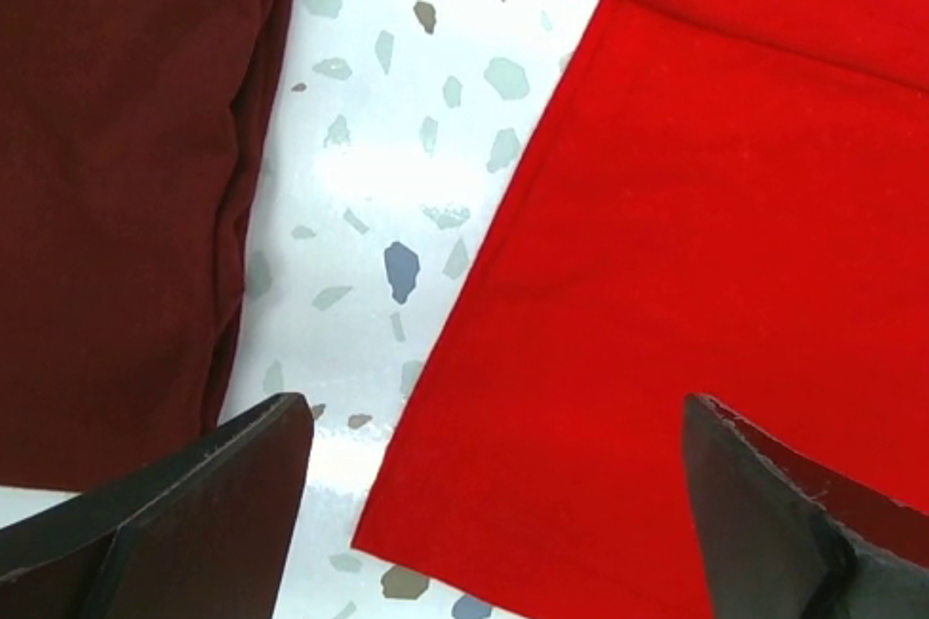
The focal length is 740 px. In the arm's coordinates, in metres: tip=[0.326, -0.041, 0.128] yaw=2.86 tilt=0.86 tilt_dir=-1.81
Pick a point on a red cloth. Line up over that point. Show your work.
Red cloth: pixel (819, 195)
Spot straight below the gripper: (520, 361)
Gap right in the picture ≈ 0.107 m
Gap up in the picture ≈ 0.060 m
Picture right, in the arm's axes = (cos(yaw), sin(yaw)) = (cos(2.86), sin(2.86)) = (-0.961, 0.278)
Picture up, in the arm's axes = (-sin(yaw), cos(yaw)) = (-0.278, -0.961)
Move = gap right · picture right + gap up · picture up = 0.107 · (-0.961, 0.278) + 0.060 · (-0.278, -0.961) = (-0.120, -0.028) m
Goal = tip + move = (0.326, -0.041) + (-0.120, -0.028) = (0.206, -0.069) m
Length of the move = √((-0.120)² + (-0.028)²) = 0.123 m
Lined up already (within 0.02 m)? 0.123 ≥ 0.02, so no
